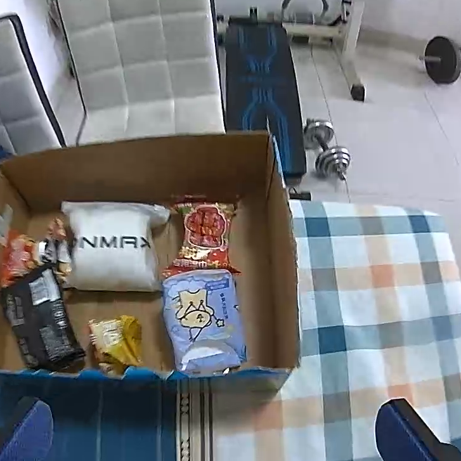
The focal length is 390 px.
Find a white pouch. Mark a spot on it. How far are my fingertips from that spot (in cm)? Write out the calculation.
Where the fingertips would meet: at (216, 396), depth: about 12.9 cm
White pouch: at (110, 252), depth: about 40.7 cm
Forward = object depth - fingertip depth = 40.7 - 12.9 = 27.8 cm
Right of the fingertips: about -11.0 cm
Down from the fingertips: about -7.6 cm
Total distance = sqrt(forward^2 + right^2 + down^2) = sqrt(27.8^2 + (-11.0)^2 + (-7.6)^2) = 30.8 cm
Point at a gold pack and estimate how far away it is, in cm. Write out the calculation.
Pixel: (114, 341)
Edges: (91, 349), (141, 341)
Size in the image = sqrt((141 - 91)^2 + (349 - 341)^2) = 51 px
Actual size: about 5.1 cm
Distance from the camera = focal length * actual size / size in the image = 390 * 5.1 / 51 = 39.0 cm
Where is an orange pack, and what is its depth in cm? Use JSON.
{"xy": [19, 258], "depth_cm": 42.0}
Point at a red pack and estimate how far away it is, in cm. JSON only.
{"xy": [207, 236], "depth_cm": 42.7}
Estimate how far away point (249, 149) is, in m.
0.41
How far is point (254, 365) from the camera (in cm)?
40.2
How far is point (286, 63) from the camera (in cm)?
144.5
